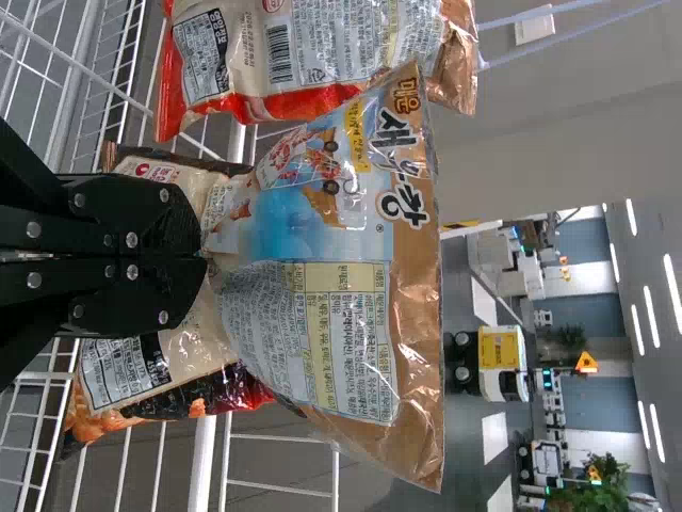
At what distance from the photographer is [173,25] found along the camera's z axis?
269mm

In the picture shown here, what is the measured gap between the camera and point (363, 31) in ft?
0.79

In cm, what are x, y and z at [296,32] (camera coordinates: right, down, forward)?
(-2.9, -13.1, 24.6)

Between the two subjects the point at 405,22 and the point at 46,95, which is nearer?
the point at 405,22

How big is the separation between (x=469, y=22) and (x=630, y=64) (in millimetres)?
1277

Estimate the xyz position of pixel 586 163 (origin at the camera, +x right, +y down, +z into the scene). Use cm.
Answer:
(87.2, -32.6, 151.0)

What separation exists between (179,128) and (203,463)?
212 millimetres

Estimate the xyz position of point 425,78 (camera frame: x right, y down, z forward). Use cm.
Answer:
(4.8, -10.6, 25.4)

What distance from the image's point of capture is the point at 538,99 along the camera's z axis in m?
1.32

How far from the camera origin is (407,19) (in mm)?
238

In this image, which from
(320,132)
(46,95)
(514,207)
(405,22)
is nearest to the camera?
(320,132)

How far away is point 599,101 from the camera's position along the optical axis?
4.060 ft

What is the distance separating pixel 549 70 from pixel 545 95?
0.250ft

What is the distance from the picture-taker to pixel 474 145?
1.46 m

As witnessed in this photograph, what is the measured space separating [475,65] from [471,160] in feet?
4.45

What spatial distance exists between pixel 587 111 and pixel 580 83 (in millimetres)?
88

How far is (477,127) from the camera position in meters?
1.40

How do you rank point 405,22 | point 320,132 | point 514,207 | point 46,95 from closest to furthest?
point 320,132
point 405,22
point 46,95
point 514,207

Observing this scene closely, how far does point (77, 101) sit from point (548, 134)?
135.5 centimetres

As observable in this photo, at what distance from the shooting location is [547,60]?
4.272 ft

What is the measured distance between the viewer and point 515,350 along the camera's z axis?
382.1 cm

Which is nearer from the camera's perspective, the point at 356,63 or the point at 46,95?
the point at 356,63
